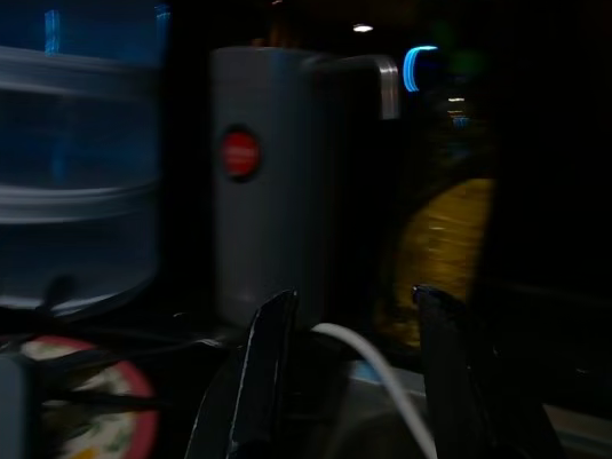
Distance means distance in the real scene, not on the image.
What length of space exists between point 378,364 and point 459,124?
212mm

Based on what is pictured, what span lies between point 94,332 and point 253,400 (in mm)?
362

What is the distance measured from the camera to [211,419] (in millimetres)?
70

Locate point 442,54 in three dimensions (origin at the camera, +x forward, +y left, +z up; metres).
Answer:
(0.364, -0.109, 0.140)

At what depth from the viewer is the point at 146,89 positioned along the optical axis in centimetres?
41.4

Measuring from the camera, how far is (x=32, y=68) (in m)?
0.335

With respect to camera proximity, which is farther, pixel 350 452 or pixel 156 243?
pixel 156 243

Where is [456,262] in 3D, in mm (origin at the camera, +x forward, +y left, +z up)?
(405, -135, -29)

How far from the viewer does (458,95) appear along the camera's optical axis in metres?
0.365

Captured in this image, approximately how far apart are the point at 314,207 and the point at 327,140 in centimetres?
5.7

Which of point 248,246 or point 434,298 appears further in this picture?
point 248,246

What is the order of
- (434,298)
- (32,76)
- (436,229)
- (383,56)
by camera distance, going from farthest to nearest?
(436,229), (32,76), (383,56), (434,298)

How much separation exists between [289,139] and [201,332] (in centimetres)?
18.6

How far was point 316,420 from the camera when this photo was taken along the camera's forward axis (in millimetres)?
322

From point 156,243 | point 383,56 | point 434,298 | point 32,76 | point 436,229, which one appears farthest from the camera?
point 156,243

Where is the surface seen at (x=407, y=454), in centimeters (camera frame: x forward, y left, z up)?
(35.7, -8.1, -17.8)

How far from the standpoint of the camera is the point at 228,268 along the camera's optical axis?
0.414m

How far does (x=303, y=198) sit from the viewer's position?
0.383 m

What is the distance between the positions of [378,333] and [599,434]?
195 millimetres

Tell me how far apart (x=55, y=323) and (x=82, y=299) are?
0.110 ft

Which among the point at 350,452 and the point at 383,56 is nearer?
the point at 383,56

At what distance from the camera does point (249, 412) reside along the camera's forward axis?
2.70 inches

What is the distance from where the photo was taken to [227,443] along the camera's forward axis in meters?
0.065
